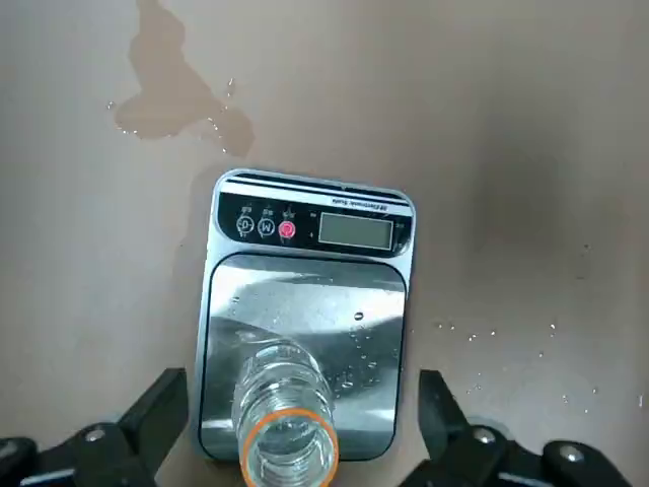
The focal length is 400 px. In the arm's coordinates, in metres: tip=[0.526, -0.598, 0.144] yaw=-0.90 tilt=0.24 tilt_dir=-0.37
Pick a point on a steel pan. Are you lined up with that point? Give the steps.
Steel pan: pixel (351, 304)
Spot straight below the gripper: (283, 323)
Gap right in the image: about 0.047 m
Gap up in the image: about 0.011 m
Image right, in the arm's axes = (cos(yaw), sin(yaw)) = (cos(-0.90), sin(-0.90)) = (0.622, -0.783)
Image up, in the arm's axes = (-sin(yaw), cos(yaw)) = (0.783, 0.622)
Move = gap right * image right + gap up * image up = 0.047 * (0.622, -0.783) + 0.011 * (0.783, 0.622) = (0.038, -0.030) m
Target = tip + move = (0.526, -0.598) + (0.038, -0.030) = (0.564, -0.628) m
Length of the move = sqrt(0.038^2 + (-0.030)^2) = 0.048 m
Lined up (within 0.02 m)? 0.048 >= 0.02, so no
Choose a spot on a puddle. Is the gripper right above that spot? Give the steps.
Puddle: pixel (169, 92)
Spot straight below the gripper: (283, 323)
Gap right in the image: about -0.078 m
Gap up in the image: about 0.162 m
Image right, in the arm's axes = (cos(yaw), sin(yaw)) = (cos(-0.90), sin(-0.90)) = (0.622, -0.783)
Image up, in the arm's axes = (-sin(yaw), cos(yaw)) = (0.783, 0.622)
Move = gap right * image right + gap up * image up = -0.078 * (0.622, -0.783) + 0.162 * (0.783, 0.622) = (0.078, 0.162) m
Target = tip + move = (0.526, -0.598) + (0.078, 0.162) = (0.604, -0.436) m
Length of the move = sqrt(0.078^2 + 0.162^2) = 0.180 m
Lined up (within 0.02 m)? 0.180 >= 0.02, so no
